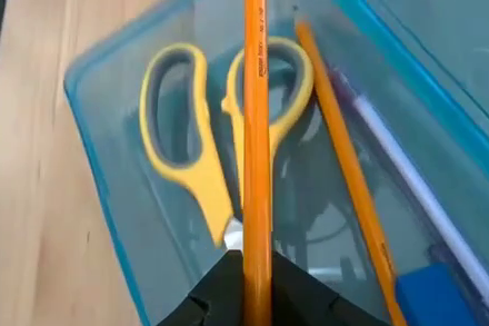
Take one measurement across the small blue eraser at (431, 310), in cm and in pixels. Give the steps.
Actual size ≈ 2.0 cm
Edge pixels: (408, 321), (463, 296)
Apparent size = √((463 - 408)² + (321 - 296)²) = 60 px
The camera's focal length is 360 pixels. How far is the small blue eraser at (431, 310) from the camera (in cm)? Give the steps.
Distance = focal length × actual size / apparent size = 360 × 2.0 / 60 = 12.0 cm
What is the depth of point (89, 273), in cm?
18.0
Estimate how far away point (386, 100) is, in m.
0.160
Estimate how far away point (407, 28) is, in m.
0.167
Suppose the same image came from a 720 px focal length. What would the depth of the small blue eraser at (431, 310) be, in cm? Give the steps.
Distance = focal length × actual size / apparent size = 720 × 2.0 / 60 = 24.0 cm
